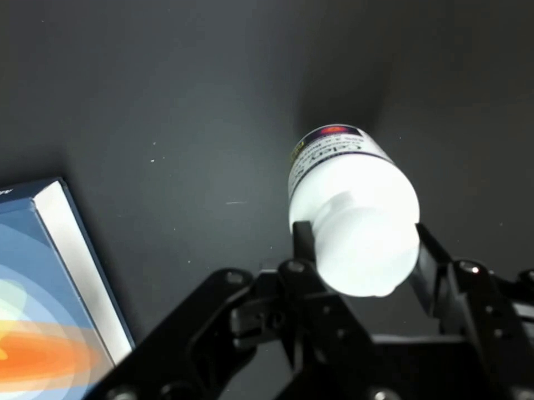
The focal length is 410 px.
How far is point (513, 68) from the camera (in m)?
0.270
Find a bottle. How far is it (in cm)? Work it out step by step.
Pixel: (350, 190)
Endpoints: (289, 210), (419, 210)
Apparent span = 419 − 289 = 130 px
Physical span ≈ 5.6 cm
Distance = focal length × physical span / apparent span = 410 × 5.6 / 130 = 17.7 cm
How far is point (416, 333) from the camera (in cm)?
35.6
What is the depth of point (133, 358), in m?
0.087
